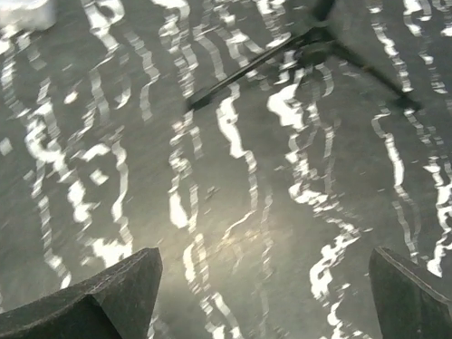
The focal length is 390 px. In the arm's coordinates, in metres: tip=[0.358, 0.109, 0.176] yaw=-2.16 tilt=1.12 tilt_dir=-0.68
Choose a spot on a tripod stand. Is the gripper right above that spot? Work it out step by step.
Tripod stand: at (315, 43)
Spot straight below the gripper: (217, 276)
Error right in the picture ≈ 0.072 m
Error up in the picture ≈ 0.185 m
Picture right, in the arm's axes = (cos(yaw), sin(yaw)) = (cos(-2.16), sin(-2.16)) = (-0.556, -0.831)
Picture up, in the arm's axes = (-sin(yaw), cos(yaw)) = (0.831, -0.556)
Move = error right · picture right + error up · picture up = 0.072 · (-0.556, -0.831) + 0.185 · (0.831, -0.556) = (0.114, -0.163) m
New position = tip + move = (0.358, 0.109) + (0.114, -0.163) = (0.472, -0.054) m
Distance to move = √(0.114² + (-0.163)²) = 0.199 m
Lined up (within 0.02 m)? 0.199 ≥ 0.02, so no
